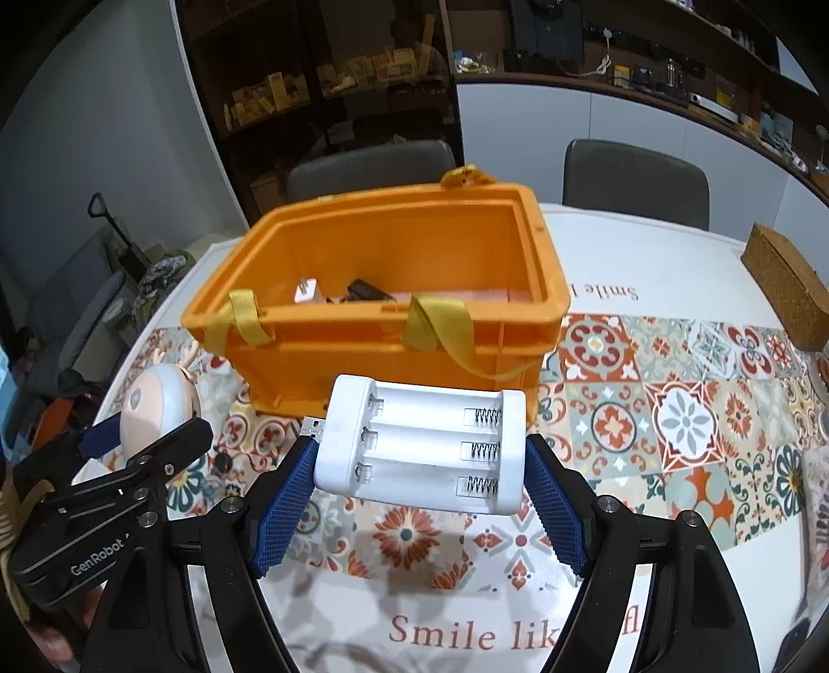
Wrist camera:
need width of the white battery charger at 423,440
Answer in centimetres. 4.5 centimetres.
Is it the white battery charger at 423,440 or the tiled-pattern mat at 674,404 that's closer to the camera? The white battery charger.
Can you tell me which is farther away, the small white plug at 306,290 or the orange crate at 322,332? The small white plug.
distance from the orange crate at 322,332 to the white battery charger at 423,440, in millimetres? 116 millimetres.
